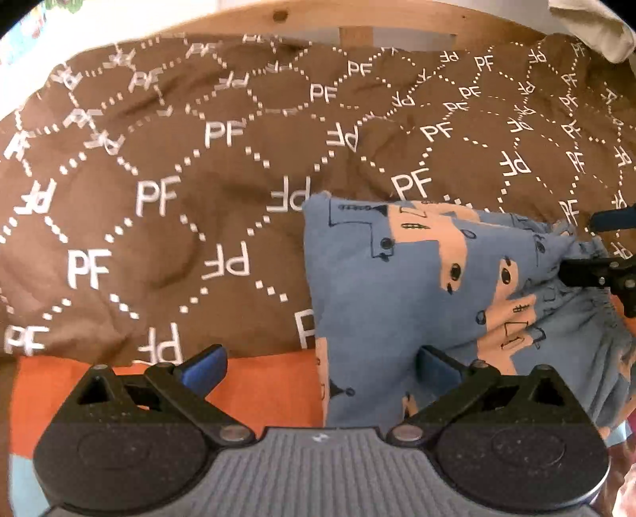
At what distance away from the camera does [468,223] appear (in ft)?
0.51

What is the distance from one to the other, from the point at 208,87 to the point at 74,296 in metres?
0.23

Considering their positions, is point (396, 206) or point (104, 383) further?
point (396, 206)

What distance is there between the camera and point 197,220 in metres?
0.19

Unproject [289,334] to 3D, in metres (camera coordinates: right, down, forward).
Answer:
(-0.019, 0.034, 0.167)

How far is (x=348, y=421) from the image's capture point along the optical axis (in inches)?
4.79

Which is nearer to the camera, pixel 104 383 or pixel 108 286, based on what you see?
pixel 104 383

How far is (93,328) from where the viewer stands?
14.0 centimetres

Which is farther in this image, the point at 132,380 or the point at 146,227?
the point at 146,227

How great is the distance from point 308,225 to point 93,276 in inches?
5.72

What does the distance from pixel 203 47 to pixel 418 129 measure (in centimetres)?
25.2

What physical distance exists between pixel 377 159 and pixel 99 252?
0.736 ft

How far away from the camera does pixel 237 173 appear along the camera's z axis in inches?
7.80

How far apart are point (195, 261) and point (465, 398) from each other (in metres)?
0.17

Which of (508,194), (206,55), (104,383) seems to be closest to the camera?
(104,383)

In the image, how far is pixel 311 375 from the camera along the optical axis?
0.16 m

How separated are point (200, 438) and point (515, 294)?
16.5 cm

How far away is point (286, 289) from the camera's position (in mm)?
180

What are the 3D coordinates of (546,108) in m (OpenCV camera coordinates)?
(0.287, -0.213, 0.249)

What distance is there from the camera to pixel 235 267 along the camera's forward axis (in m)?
0.19

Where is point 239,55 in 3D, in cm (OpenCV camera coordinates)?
(-9.0, -24.2, 24.8)

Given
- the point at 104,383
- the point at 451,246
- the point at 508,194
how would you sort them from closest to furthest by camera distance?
the point at 104,383
the point at 451,246
the point at 508,194

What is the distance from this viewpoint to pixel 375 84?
29.7cm
